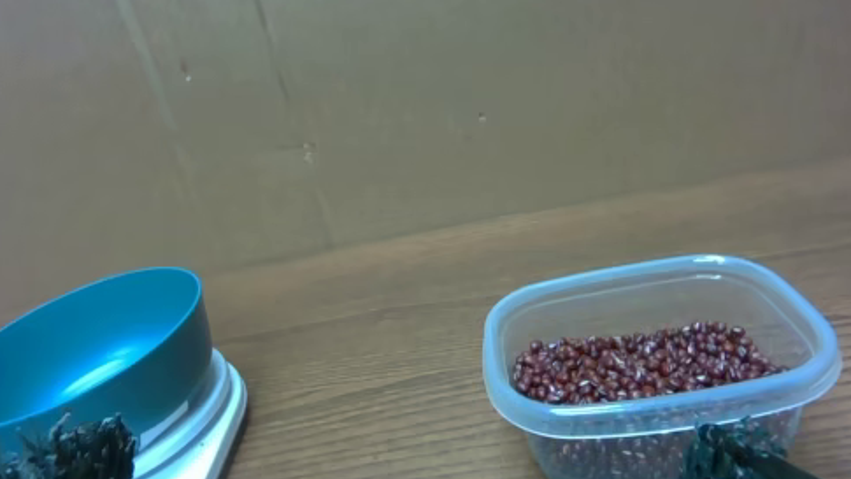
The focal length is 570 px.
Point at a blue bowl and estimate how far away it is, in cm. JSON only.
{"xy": [102, 357], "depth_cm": 43.5}
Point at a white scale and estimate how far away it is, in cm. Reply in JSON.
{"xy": [188, 444], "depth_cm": 35.9}
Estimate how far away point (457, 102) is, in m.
0.57
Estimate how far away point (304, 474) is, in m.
0.35
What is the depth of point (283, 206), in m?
0.64
